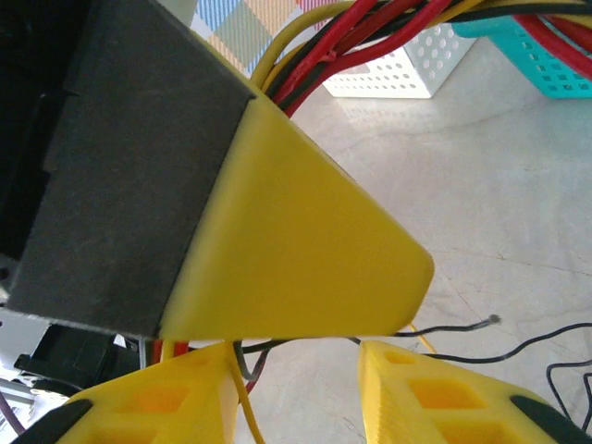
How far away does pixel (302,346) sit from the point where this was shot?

About 33.1 cm from the camera.

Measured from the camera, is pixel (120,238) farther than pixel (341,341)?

no

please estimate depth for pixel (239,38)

Around 69.5 cm.

